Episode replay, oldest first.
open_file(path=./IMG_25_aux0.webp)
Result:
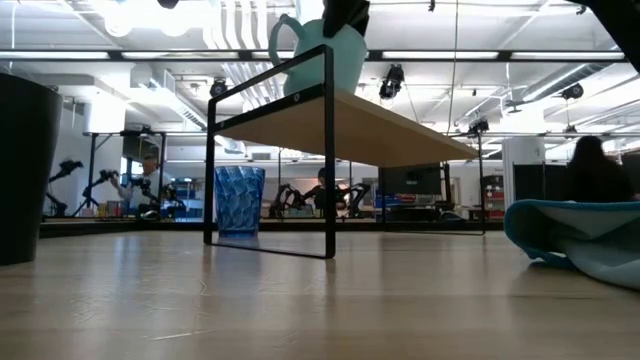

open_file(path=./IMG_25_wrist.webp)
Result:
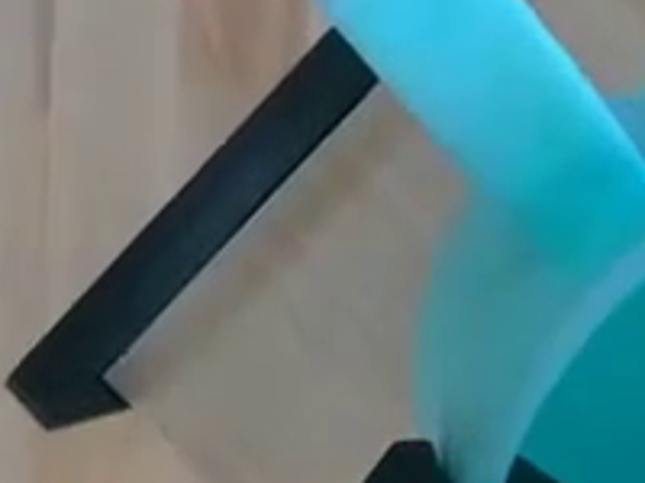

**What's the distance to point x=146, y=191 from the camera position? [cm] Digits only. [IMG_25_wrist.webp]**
35.5

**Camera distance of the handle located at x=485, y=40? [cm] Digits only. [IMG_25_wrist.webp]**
9.3

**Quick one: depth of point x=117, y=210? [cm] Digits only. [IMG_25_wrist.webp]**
35.6

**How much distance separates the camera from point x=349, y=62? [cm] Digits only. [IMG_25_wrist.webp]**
16.2

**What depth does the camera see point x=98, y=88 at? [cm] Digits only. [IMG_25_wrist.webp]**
36.0

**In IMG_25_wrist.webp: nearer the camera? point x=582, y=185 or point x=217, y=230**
point x=582, y=185

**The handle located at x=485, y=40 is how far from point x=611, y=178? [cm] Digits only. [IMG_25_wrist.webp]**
1.8

